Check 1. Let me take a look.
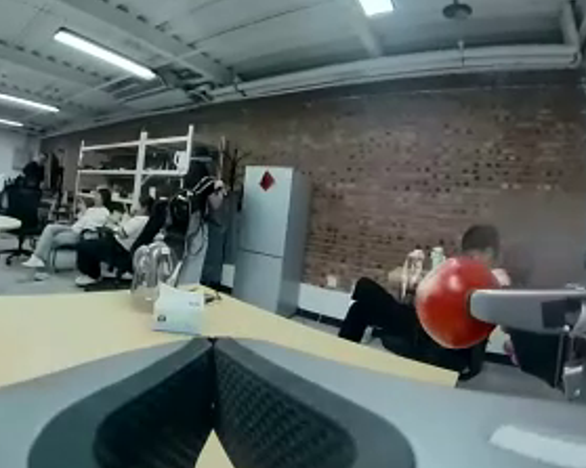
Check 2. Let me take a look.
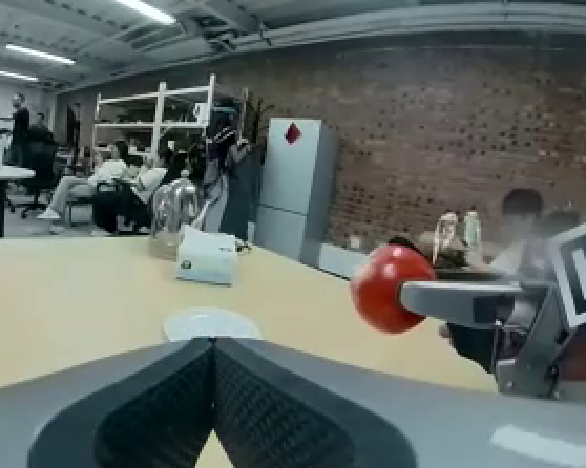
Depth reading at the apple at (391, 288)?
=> 0.28 m.
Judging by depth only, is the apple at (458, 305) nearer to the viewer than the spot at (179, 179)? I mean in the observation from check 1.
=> Yes.
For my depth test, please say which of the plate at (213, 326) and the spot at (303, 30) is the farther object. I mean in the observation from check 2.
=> The spot at (303, 30).
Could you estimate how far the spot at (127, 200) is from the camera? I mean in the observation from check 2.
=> 2.69 m.
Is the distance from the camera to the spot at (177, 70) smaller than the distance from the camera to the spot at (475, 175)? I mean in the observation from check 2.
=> No.
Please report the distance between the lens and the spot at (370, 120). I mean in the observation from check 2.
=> 2.96 m.
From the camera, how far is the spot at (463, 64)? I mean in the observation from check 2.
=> 2.51 m.
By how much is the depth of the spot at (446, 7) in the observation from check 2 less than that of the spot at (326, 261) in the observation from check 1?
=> 1.18 m.
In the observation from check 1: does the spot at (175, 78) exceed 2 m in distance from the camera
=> Yes.
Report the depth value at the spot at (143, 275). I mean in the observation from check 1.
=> 0.88 m.
